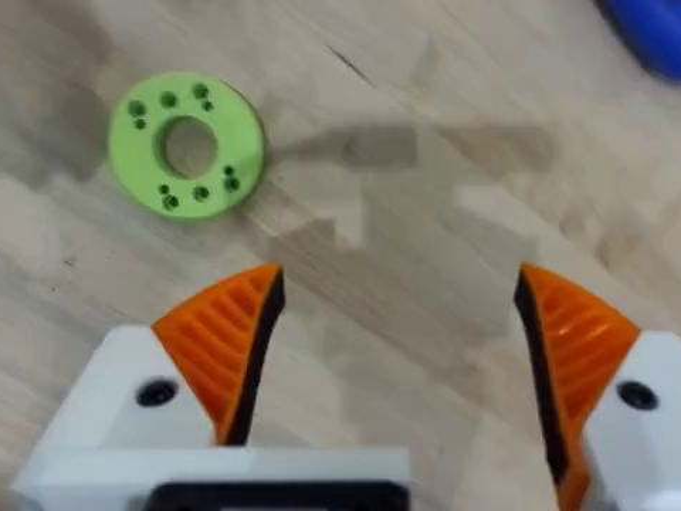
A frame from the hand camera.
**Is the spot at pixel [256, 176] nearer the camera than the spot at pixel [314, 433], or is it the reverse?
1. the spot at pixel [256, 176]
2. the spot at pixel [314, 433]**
1

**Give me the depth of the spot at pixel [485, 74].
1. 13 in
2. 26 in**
1

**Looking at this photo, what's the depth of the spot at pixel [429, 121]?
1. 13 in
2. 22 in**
1

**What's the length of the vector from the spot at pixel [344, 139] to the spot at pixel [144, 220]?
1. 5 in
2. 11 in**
1

